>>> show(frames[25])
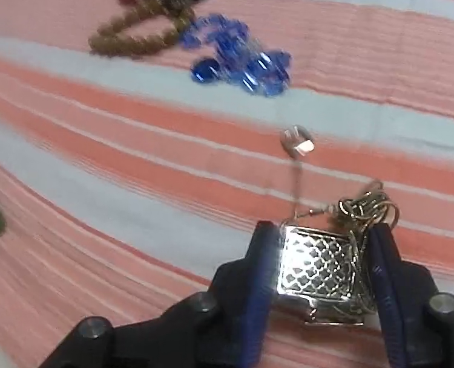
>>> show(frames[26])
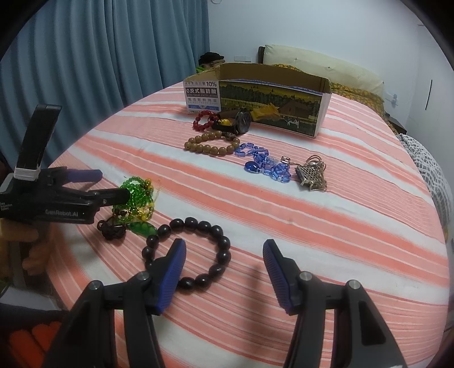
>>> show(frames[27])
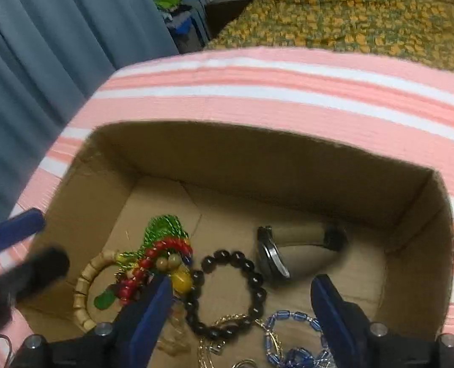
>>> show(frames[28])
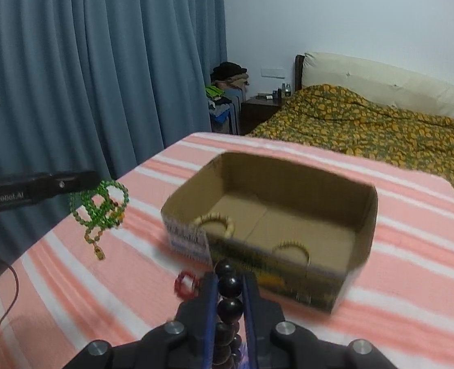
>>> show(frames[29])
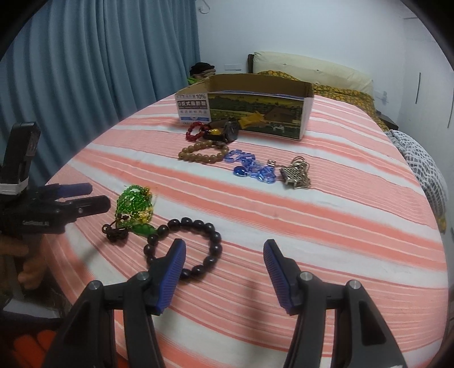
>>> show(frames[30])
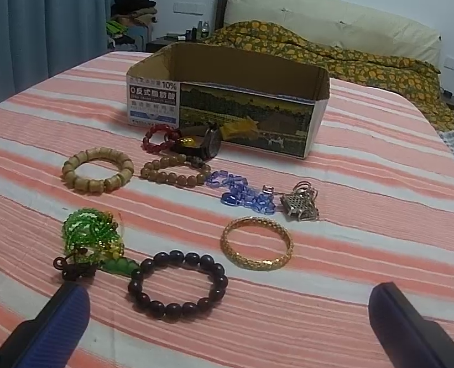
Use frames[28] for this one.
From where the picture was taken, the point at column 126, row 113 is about 158.1 centimeters away.
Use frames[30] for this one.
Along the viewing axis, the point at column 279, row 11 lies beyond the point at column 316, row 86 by 162.9 centimeters.
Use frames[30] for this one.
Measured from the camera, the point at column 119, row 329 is 22.1 centimeters away.
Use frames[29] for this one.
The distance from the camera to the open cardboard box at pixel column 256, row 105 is 28.4 centimeters.
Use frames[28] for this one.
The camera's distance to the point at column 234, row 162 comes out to 49.2 centimeters.
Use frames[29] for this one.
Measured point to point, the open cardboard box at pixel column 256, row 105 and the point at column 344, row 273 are 29.5 centimeters apart.
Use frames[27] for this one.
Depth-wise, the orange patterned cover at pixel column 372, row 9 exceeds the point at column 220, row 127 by 91.1 centimeters.
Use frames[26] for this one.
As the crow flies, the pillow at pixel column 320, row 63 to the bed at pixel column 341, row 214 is 231.5 centimeters.
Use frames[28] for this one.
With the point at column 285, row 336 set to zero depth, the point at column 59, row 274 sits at 29.7 centimeters.
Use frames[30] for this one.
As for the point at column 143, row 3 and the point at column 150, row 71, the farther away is the point at column 143, row 3.
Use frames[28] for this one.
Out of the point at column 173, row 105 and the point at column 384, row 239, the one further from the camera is the point at column 173, row 105.
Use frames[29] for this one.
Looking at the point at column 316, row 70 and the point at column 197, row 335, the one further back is the point at column 316, row 70.
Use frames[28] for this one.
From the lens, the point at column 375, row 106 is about 175.6 centimeters away.
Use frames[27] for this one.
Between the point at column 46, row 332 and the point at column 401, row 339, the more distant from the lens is the point at column 46, row 332.
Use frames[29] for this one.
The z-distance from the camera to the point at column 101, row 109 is 102.9 centimeters.
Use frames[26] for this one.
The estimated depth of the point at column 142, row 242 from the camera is 15.3 centimeters.
